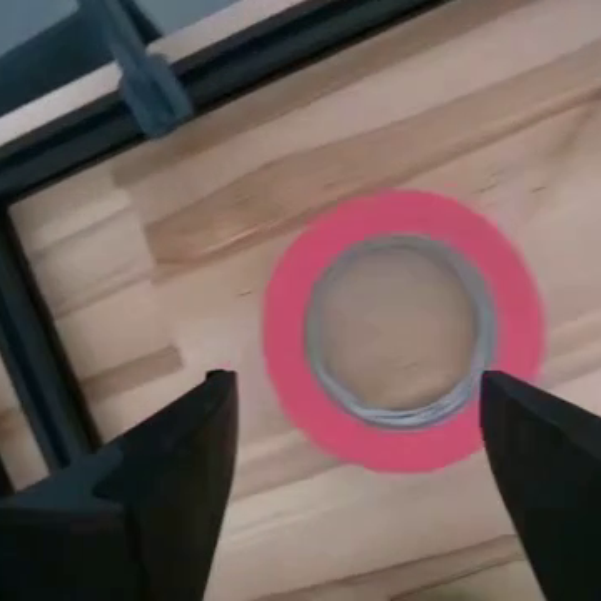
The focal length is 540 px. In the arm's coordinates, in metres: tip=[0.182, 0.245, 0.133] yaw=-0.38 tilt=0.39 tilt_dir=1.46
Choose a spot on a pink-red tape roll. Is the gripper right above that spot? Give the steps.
Pink-red tape roll: at (403, 328)
Spot straight below the gripper: (371, 356)
Gap right in the image ≈ 0.014 m
Gap up in the image ≈ 0.013 m
Image right, in the arm's axes = (cos(yaw), sin(yaw)) = (cos(-0.38), sin(-0.38)) = (0.929, -0.371)
Image up, in the arm's axes = (-sin(yaw), cos(yaw)) = (0.371, 0.929)
Move = gap right × image right + gap up × image up = 0.014 × (0.929, -0.371) + 0.013 × (0.371, 0.929) = (0.018, 0.007) m
Target = tip + move = (0.182, 0.245) + (0.018, 0.007) = (0.200, 0.252) m
Distance to move = √(0.018² + 0.007²) = 0.019 m
Lined up (within 0.02 m)? 0.019 < 0.02, so yes
